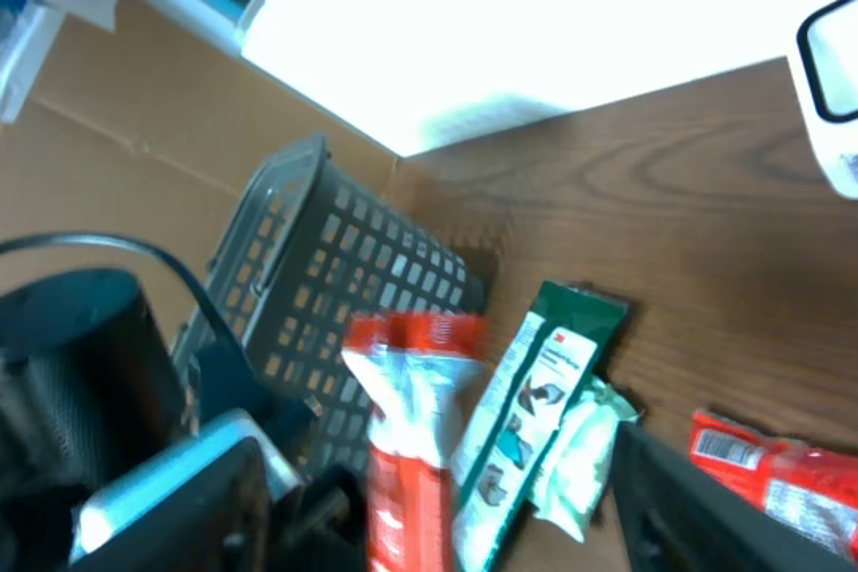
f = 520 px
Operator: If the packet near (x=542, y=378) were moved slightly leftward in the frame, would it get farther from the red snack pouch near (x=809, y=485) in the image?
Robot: yes
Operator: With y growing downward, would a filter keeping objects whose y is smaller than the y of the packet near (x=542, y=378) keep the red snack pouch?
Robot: no
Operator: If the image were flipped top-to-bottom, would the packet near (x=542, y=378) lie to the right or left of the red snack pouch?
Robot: left
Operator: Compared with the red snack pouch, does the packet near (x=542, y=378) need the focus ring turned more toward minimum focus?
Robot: no
